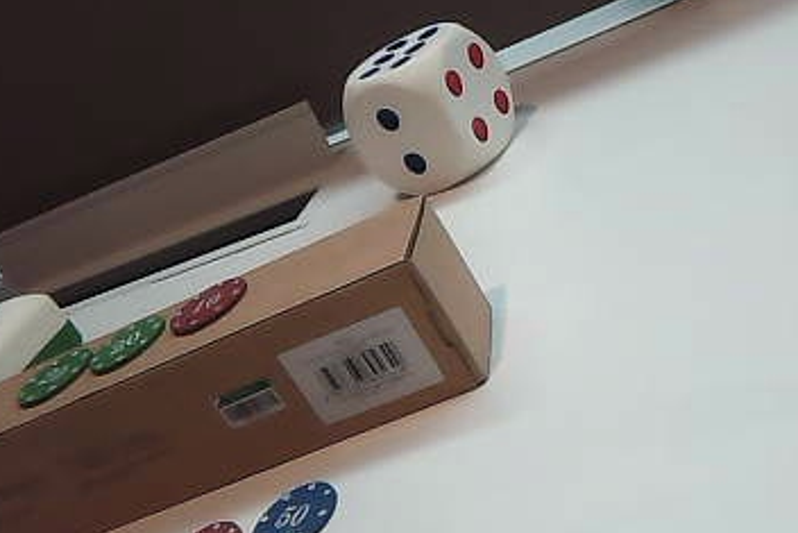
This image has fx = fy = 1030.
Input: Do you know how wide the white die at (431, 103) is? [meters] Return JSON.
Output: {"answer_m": 0.109}
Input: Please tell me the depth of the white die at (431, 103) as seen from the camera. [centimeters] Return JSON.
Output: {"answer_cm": 61.5}
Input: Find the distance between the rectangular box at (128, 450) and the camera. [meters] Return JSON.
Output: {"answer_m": 0.461}
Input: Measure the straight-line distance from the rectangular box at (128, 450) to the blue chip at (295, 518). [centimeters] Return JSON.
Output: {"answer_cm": 9.8}
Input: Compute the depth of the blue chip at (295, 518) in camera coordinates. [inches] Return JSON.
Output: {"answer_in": 16.4}
